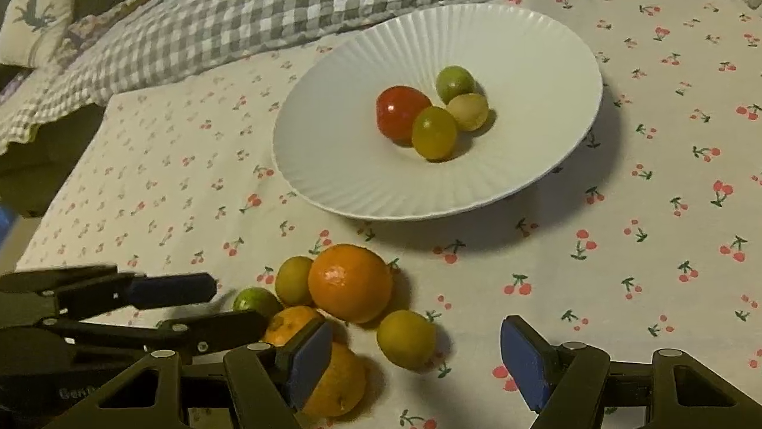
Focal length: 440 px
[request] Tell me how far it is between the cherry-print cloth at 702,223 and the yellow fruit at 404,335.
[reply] 16.3 cm.
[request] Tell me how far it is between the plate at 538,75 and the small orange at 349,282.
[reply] 18.3 cm.
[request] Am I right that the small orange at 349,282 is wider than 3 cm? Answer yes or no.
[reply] Yes.
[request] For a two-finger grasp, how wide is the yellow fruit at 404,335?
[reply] 2.8 cm.
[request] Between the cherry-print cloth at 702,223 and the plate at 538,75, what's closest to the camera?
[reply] The cherry-print cloth.
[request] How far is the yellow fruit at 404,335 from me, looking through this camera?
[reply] 19.0 cm.
